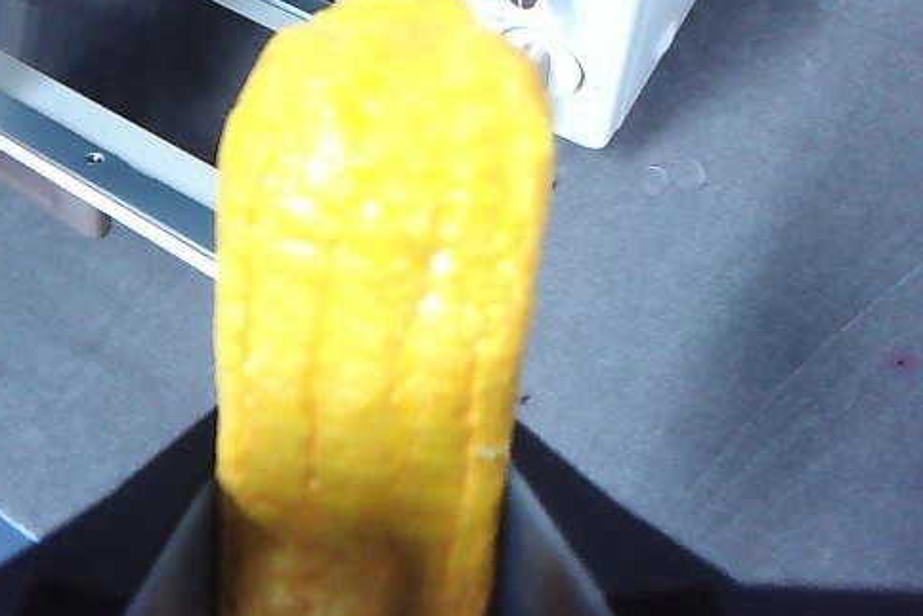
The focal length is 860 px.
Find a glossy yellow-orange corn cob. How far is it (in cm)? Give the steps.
Position in the image: (379, 352)
Endpoints: (214, 346), (521, 351)
Span in the image = √((521 - 214)² + (351 - 346)²) = 307 px
Actual span ≈ 3.3 cm
Depth = focal length × actual span / span in the image = 860 × 3.3 / 307 = 9.2 cm
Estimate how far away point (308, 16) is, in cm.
42.4
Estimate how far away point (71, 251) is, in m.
0.430
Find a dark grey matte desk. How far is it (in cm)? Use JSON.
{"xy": [765, 291], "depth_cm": 37.2}
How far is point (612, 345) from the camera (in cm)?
37.4
